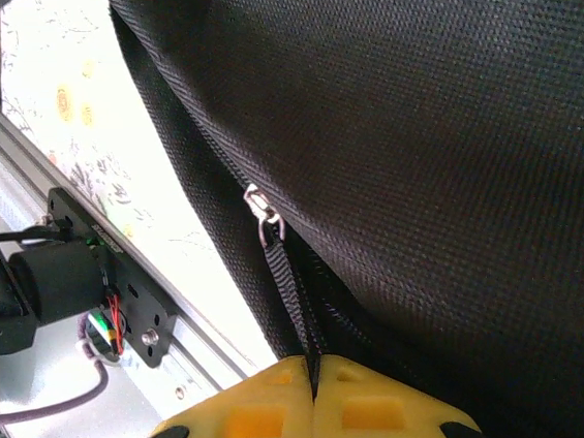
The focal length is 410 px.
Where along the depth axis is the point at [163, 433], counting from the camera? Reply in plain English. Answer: Around 63 millimetres.
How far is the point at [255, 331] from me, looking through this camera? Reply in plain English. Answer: Looks like 258 millimetres.
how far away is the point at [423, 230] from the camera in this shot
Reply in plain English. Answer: 79 millimetres from the camera.
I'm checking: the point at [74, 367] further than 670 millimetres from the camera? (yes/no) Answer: no
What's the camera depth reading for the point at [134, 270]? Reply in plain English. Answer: Around 328 millimetres.
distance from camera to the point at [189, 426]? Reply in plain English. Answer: Approximately 64 millimetres.
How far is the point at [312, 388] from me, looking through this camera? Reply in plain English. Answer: Depth: 75 millimetres.
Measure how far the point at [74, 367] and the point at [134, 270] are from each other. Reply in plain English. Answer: My estimate is 224 millimetres.
